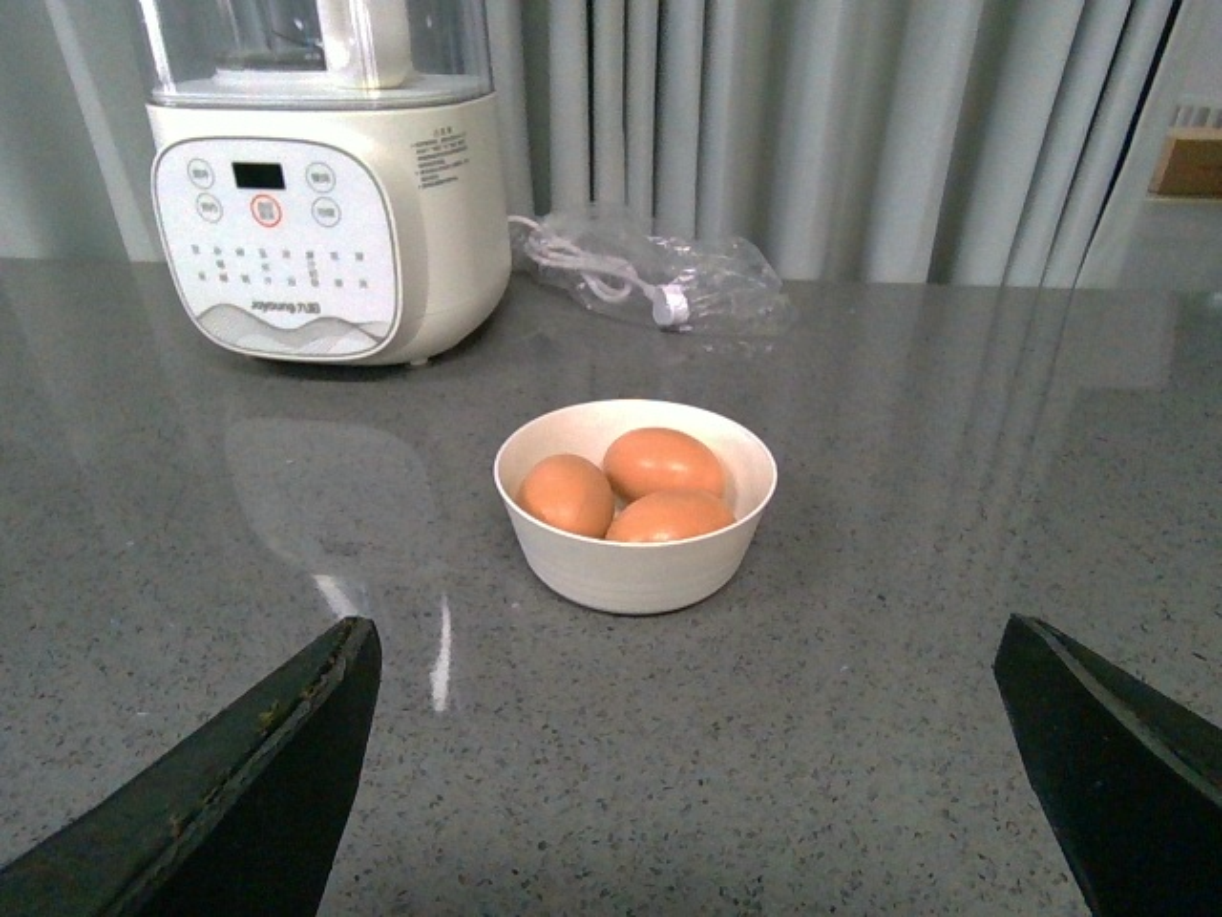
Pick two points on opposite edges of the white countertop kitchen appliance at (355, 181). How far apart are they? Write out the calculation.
Real size ≈ 21.1 cm
Opposite edges: (151, 181), (501, 181)
Apparent size = 501 − 151 = 350 px
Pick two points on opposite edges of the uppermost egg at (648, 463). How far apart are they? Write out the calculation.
Real size ≈ 5.2 cm
Opposite edges: (604, 467), (718, 459)
Apparent size = √((718 − 604)² + (467 − 459)²) = 114 px
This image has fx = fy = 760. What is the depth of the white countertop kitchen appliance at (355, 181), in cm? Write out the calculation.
Depth = focal length × real size ÷ apparent size = 760 × 21.1 ÷ 350 = 45.8 cm
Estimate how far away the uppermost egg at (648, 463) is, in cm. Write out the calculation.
Depth = focal length × real size ÷ apparent size = 760 × 5.2 ÷ 114 = 34.7 cm
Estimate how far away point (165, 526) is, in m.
0.360
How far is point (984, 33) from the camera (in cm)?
61.2
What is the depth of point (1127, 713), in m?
0.079
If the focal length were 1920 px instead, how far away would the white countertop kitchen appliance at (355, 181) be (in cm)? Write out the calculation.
Depth = focal length × real size ÷ apparent size = 1920 × 21.1 ÷ 350 = 115.7 cm
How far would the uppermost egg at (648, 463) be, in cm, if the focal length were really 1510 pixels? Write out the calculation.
Depth = focal length × real size ÷ apparent size = 1510 × 5.2 ÷ 114 = 68.9 cm
